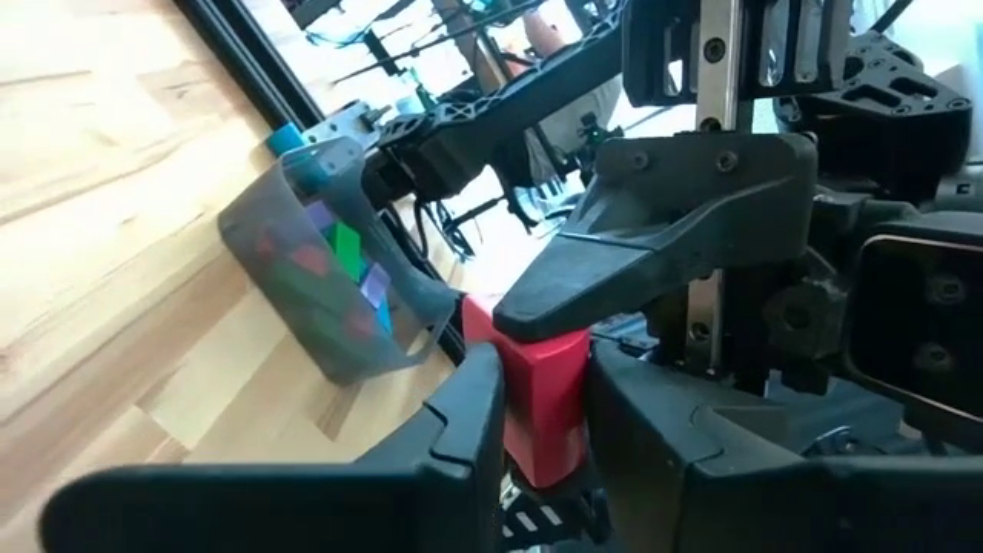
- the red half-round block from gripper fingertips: 18 mm
